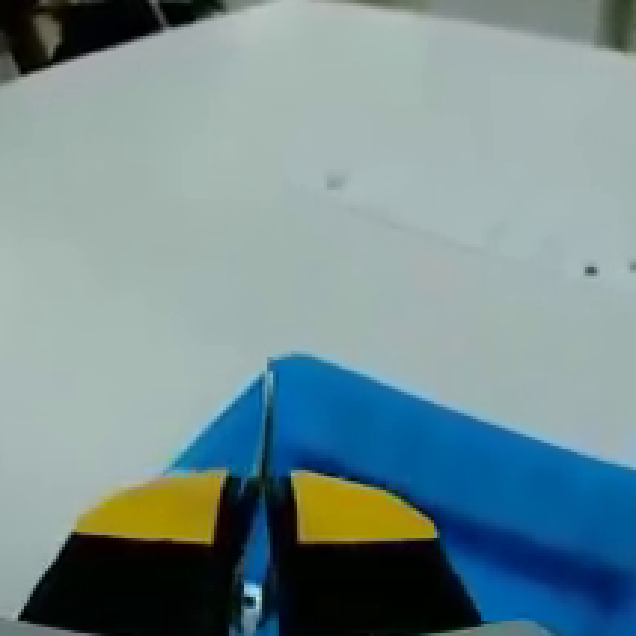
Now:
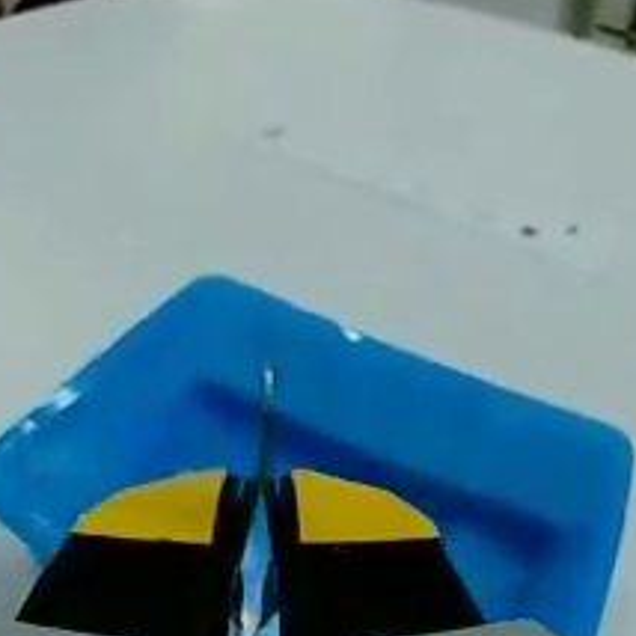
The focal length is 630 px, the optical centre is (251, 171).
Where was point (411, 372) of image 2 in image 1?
[485, 440]
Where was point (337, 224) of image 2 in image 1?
[400, 275]
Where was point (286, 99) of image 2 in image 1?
[340, 142]
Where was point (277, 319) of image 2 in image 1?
[353, 393]
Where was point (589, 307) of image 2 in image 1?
out of view
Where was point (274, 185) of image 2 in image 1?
[336, 237]
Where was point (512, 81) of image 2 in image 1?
[562, 105]
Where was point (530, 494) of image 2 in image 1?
[599, 546]
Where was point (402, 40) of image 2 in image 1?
[449, 68]
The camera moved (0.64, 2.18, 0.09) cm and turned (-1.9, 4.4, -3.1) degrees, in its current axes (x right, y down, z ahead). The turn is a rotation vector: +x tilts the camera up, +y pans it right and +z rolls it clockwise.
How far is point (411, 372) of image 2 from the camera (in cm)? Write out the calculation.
Same point in image 1: (485, 440)
Lens distortion: too large to triangulate
Depth by eye ≈ 19.6 cm
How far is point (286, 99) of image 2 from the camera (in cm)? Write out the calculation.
Same point in image 1: (340, 142)
Lens distortion: small
With the camera's turn undone = (340, 142) rotated by (1.9, -4.4, 3.1) degrees = (293, 125)
Shift in y = 125 − 99 = 26 px
Pixels from centre = 125 − 171 = -46 px
Depth = (focal length × move down − pixels from centre × move ahead) ÷ shift = (630 × 2.18 − (-46) × 0.09) ÷ 26 = (1373.4 − (-4.14)) ÷ 26 = 1377.54 ÷ 26 = 53.0 cm
